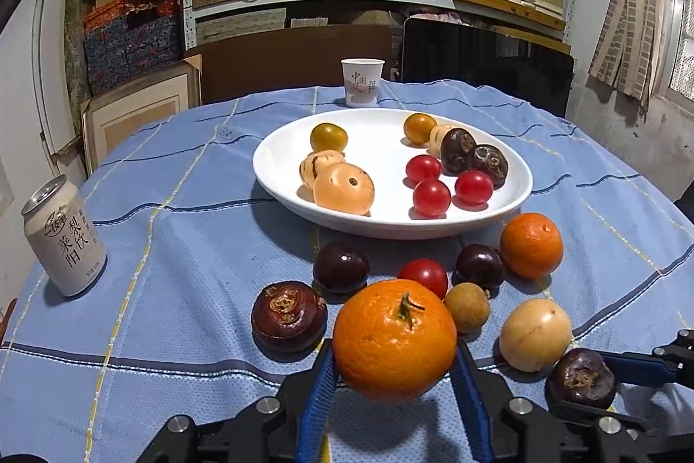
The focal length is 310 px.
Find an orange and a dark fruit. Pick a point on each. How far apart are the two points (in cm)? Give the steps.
Orange: pixel (393, 331), depth ≈ 9.6 cm
Dark fruit: pixel (340, 265), depth ≈ 17.6 cm
Gap across the image ≈ 3.8 cm
Depth gap = 17.6 − 9.6 = 8.0 cm
Total distance = √(gap across the image² + depth gap²) = √(3.8² + 8.0²) = 8.9 cm
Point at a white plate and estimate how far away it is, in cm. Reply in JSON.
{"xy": [373, 148], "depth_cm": 32.8}
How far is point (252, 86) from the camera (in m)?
1.01
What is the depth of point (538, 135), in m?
0.42
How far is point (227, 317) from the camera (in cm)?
15.7
